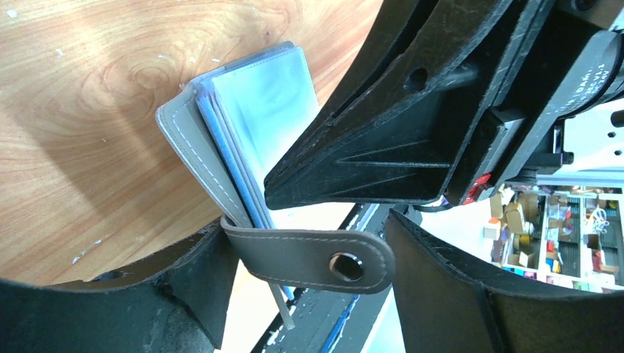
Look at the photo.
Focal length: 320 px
| far object the point at (439, 87) vs the point at (591, 116) | The point at (591, 116) |
| camera depth of the point at (199, 17) | 16.5 centimeters |
| the point at (527, 217) distance from lens | 433.2 centimeters |
| larger camera distance the point at (343, 185) or the point at (225, 248) | The point at (343, 185) |
| the point at (21, 63) range from camera | 11.2 centimeters |
| range the point at (21, 63) to the point at (591, 116) | 42.5 centimeters |
